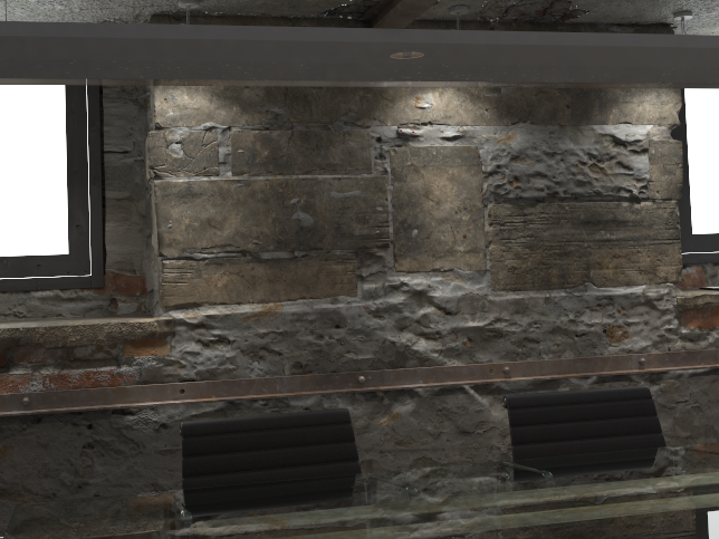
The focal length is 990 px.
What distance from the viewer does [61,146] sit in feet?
12.3

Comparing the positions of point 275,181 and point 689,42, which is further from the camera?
point 275,181

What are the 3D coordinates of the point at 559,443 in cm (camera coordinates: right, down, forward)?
(58, 51, 294)

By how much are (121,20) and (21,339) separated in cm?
120

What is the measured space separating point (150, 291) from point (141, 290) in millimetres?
53

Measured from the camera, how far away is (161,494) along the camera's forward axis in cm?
240

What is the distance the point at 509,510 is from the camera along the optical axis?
7.04 feet

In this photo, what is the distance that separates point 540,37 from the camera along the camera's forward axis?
7.07 feet

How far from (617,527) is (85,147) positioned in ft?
8.30

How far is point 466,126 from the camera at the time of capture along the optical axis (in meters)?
3.74

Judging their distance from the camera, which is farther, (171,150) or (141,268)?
(141,268)

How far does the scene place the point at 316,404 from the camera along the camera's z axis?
11.8ft

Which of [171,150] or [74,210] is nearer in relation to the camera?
[171,150]

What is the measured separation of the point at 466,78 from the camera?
83.2 inches

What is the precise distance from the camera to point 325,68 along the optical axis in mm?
2036

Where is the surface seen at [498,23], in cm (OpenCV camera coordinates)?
(54, -95, 377)

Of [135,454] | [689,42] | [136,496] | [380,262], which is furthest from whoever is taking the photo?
[380,262]

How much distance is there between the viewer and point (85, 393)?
11.0ft

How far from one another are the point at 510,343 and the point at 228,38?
6.91 feet

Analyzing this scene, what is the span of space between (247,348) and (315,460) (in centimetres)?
88

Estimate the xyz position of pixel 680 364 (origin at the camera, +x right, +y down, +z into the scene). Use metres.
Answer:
(1.25, 0.37, 3.91)

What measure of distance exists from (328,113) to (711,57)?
1.63m

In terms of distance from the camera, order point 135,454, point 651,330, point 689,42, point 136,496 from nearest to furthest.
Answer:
1. point 689,42
2. point 136,496
3. point 135,454
4. point 651,330
